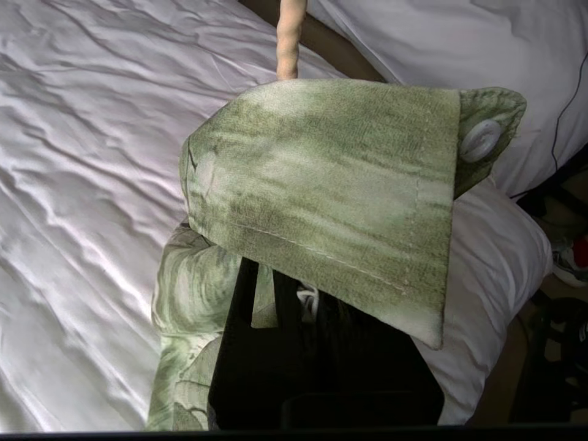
Can you tell me which is farther away, pixel (x=84, y=204) or pixel (x=580, y=76)?
a) pixel (x=580, y=76) b) pixel (x=84, y=204)
a) pixel (x=580, y=76)

which is deeper pixel (x=471, y=217) or pixel (x=67, y=219)
a) pixel (x=67, y=219) b) pixel (x=471, y=217)
b) pixel (x=471, y=217)

I'd like the distance from the camera to pixel (x=37, y=75).
a) 26 cm b) 52 cm
b) 52 cm

